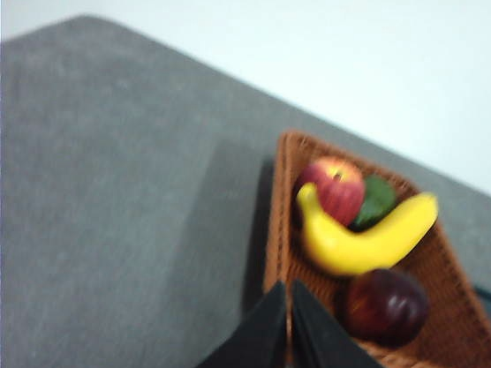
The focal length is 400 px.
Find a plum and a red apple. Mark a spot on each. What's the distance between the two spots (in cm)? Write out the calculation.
Plum: at (386, 305), depth ~ 29.9 cm
Red apple: at (334, 185), depth ~ 37.1 cm
Difference in the image plane ~ 9.7 cm
Depth difference = 37.1 - 29.9 = 7.2 cm
Total distance = sqrt(difference in the image plane**2 + depth difference**2) = sqrt(9.7**2 + 7.2**2) = 12.1 cm
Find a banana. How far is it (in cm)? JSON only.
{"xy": [371, 239], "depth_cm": 36.6}
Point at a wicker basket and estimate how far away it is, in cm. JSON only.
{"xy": [459, 355], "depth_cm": 32.1}
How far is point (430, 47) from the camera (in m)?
0.67
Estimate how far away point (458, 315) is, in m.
0.34
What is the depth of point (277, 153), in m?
0.40
